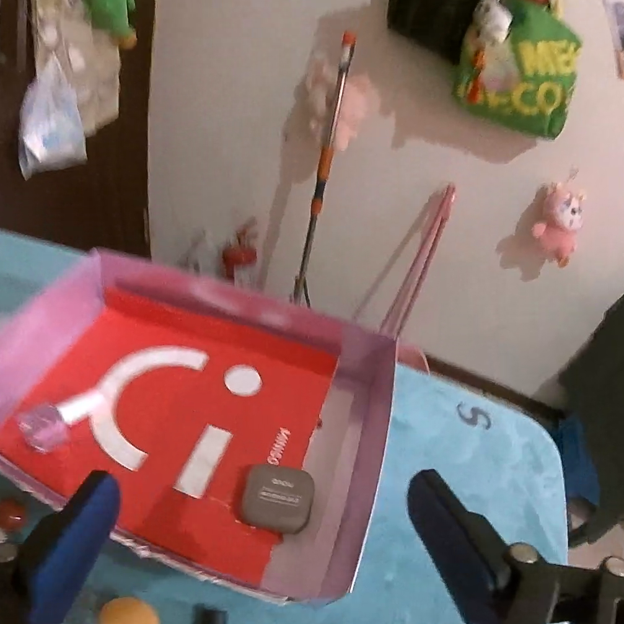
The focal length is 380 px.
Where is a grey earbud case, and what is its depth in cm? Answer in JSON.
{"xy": [274, 497], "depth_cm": 25.5}
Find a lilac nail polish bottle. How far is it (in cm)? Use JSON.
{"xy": [46, 429], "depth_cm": 26.3}
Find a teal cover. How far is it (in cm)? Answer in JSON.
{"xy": [396, 600], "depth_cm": 22.6}
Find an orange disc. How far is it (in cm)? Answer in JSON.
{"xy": [128, 623], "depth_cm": 18.6}
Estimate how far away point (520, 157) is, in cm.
79.3
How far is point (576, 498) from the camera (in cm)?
85.1
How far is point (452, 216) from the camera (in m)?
1.015
